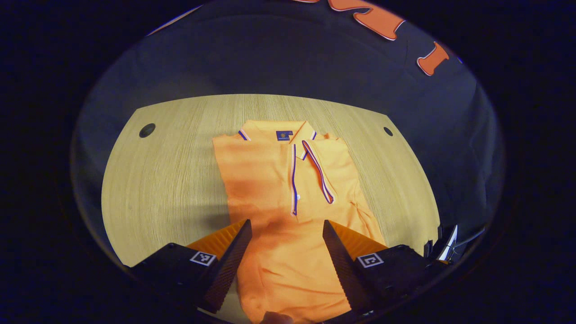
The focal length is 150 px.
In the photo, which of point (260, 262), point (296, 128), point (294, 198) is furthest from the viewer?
point (296, 128)

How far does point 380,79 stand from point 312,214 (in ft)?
1.674

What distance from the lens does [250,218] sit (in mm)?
212

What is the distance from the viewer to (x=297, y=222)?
226 mm

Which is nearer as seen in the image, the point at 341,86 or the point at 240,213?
the point at 240,213

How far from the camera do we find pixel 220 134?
28.9 centimetres

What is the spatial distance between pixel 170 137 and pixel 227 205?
23.7cm

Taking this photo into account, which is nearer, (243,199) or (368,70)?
(243,199)

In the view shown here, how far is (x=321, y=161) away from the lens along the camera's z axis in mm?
300

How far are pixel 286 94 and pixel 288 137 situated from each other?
0.218 meters

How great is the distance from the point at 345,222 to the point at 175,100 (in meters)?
0.606

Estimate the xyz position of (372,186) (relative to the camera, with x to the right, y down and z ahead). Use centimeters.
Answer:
(20.9, 5.8, 30.8)

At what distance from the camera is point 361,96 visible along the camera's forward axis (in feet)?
1.416

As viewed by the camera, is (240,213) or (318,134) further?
(318,134)

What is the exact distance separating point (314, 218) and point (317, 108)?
0.370 metres

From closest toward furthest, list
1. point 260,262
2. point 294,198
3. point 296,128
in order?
point 260,262
point 294,198
point 296,128

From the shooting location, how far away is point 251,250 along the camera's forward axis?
0.184m

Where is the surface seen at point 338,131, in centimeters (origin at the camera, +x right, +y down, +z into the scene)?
(14.4, -11.2, 38.5)

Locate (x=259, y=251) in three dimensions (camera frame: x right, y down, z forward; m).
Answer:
(-0.044, 0.153, 0.185)

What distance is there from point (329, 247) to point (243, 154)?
0.230 m

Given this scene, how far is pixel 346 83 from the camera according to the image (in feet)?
1.216

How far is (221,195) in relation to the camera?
0.223 meters

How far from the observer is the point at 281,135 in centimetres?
32.3
